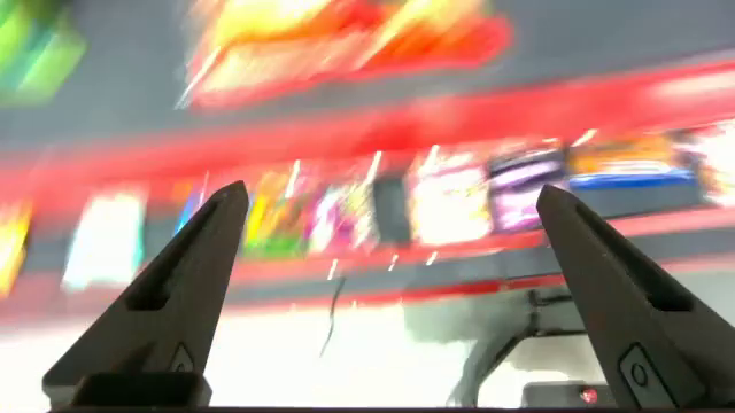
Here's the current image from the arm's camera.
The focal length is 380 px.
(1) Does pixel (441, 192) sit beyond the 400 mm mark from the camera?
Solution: Yep
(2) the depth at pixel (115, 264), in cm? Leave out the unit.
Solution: 64.5
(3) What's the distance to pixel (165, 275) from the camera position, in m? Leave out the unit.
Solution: 0.090
